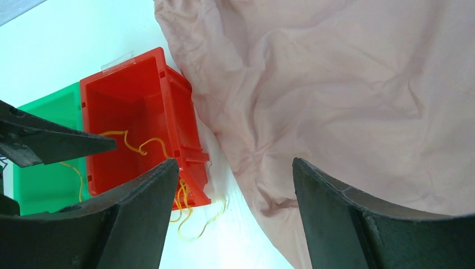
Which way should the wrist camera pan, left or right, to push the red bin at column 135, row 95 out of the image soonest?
Right

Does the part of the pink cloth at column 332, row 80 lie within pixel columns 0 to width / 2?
No

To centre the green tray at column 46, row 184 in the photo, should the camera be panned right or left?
Left

